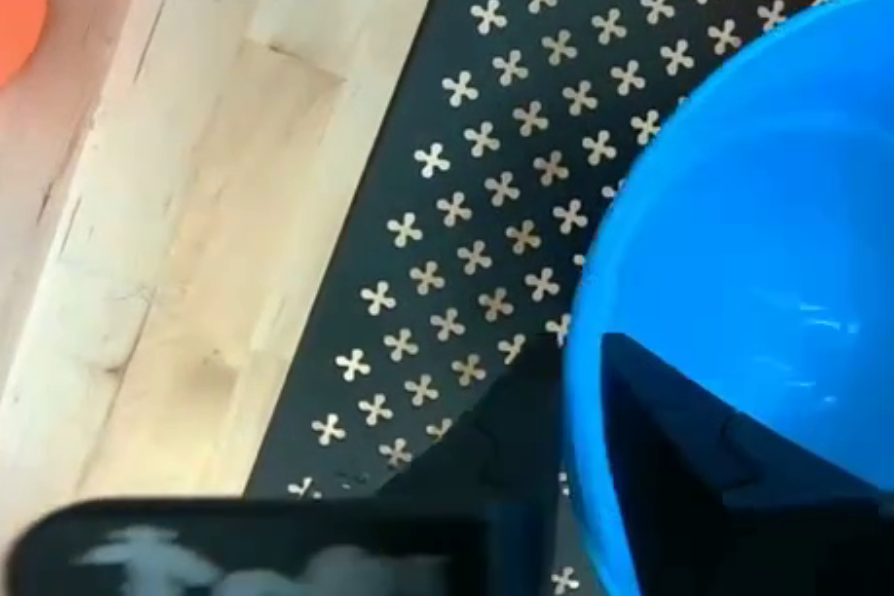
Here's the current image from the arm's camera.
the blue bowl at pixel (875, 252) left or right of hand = right
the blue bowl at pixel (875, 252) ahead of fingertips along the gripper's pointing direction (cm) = 2.5
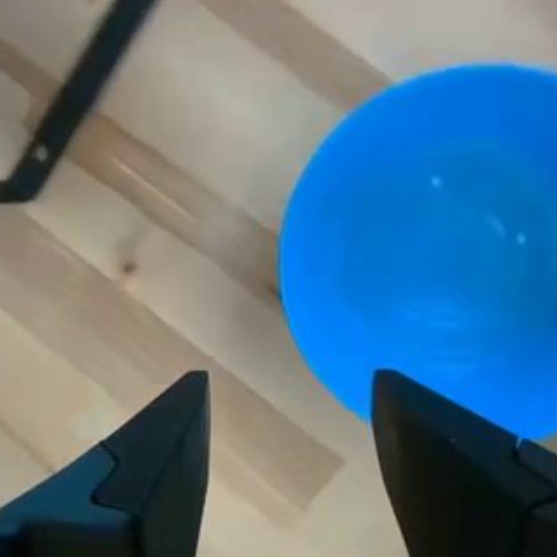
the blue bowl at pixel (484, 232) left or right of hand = right
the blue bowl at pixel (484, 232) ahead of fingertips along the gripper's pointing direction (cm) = 11.0
